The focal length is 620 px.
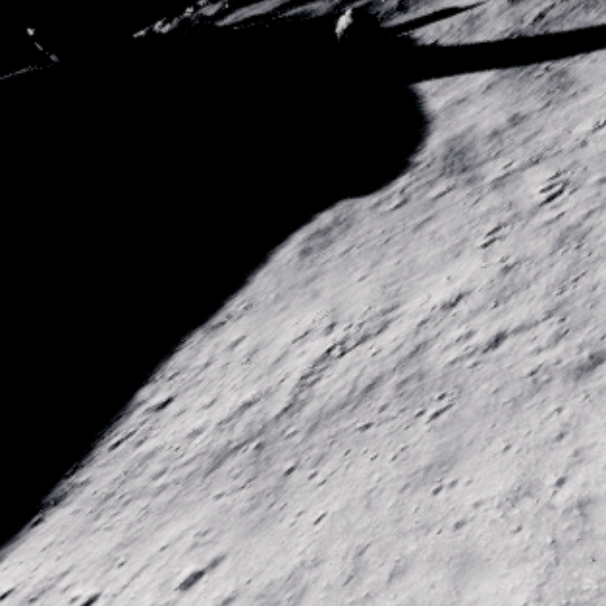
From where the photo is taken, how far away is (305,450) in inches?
645

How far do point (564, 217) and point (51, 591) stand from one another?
774 inches

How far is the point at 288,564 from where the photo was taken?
13.0 m

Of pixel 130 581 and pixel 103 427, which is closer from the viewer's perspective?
pixel 130 581

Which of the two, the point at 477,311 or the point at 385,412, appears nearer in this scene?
the point at 385,412

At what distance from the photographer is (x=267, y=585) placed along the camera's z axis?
12760 mm

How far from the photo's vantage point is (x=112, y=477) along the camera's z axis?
2023 cm

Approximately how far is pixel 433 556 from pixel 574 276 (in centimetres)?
964

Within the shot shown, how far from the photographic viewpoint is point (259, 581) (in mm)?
12971

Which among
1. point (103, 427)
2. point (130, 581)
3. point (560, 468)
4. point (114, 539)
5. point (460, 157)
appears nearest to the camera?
point (560, 468)

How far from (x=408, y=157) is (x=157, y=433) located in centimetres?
2231

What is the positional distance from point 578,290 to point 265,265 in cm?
1616

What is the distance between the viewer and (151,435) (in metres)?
21.4

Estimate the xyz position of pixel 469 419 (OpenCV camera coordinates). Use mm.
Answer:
(3654, 2670, 14452)

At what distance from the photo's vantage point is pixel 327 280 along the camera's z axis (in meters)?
25.6

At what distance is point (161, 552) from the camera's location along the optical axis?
15542mm

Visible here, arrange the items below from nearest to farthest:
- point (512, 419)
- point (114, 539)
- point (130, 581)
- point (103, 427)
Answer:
point (512, 419)
point (130, 581)
point (114, 539)
point (103, 427)

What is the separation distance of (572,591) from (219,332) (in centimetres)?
1820

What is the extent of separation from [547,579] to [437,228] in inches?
671

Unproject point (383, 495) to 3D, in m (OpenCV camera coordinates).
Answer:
(1.65, 4.18, 13.52)

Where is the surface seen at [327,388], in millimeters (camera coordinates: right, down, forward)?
(611, 2598, 18568)

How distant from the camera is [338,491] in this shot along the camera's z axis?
1431 centimetres
